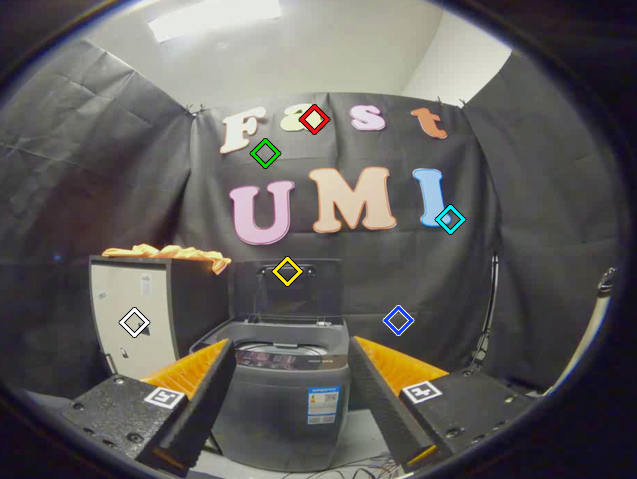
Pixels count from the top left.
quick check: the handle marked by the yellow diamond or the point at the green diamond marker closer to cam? The closer one is the handle marked by the yellow diamond.
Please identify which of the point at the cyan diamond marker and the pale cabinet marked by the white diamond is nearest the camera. The pale cabinet marked by the white diamond is closest.
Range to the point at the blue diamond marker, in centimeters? 81 centimetres, roughly.
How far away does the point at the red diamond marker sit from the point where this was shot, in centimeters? I'd estimate 98 centimetres.
